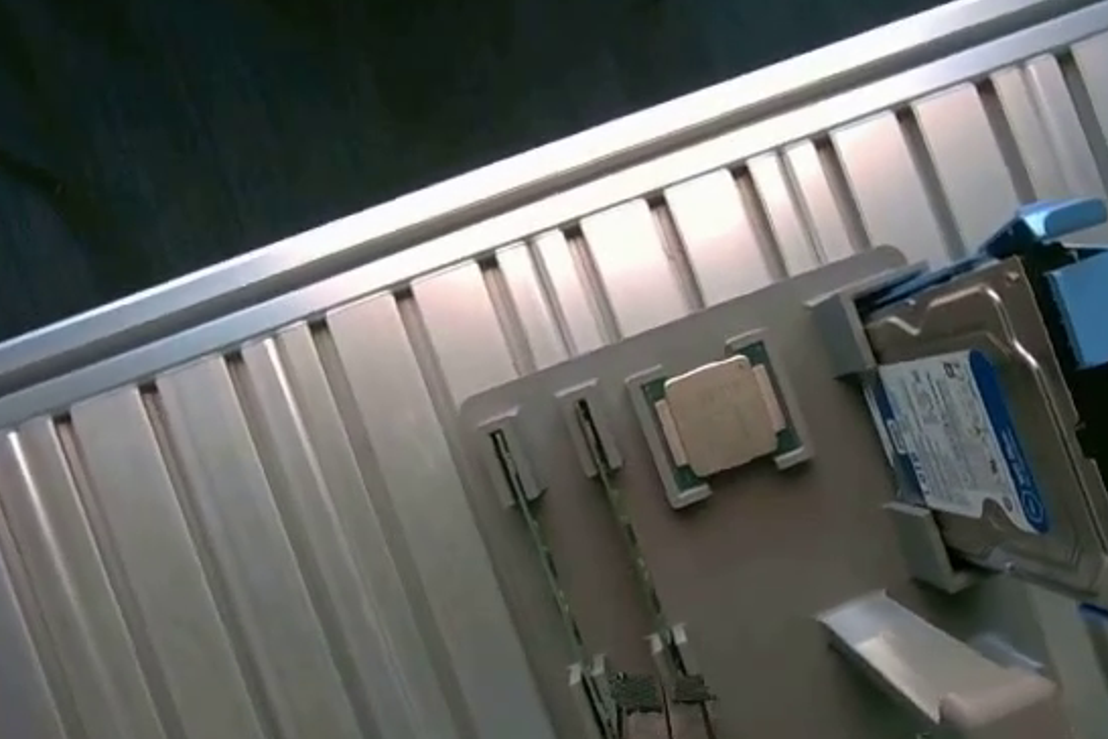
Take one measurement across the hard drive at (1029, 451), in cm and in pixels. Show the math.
Physical size: about 10.1 cm
Endpoints: (963, 273), (1087, 604)
Apparent size = sqrt((1087 - 963)^2 + (604 - 273)^2) = 353 px
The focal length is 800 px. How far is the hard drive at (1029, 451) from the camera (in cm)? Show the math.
Depth = focal length * physical size / apparent size = 800 * 10.1 / 353 = 22.9 cm
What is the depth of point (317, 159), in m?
1.199
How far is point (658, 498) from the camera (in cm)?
34.4
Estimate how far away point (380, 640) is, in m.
0.347
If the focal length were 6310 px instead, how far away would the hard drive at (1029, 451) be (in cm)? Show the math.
Depth = focal length * physical size / apparent size = 6310 * 10.1 / 353 = 180.5 cm
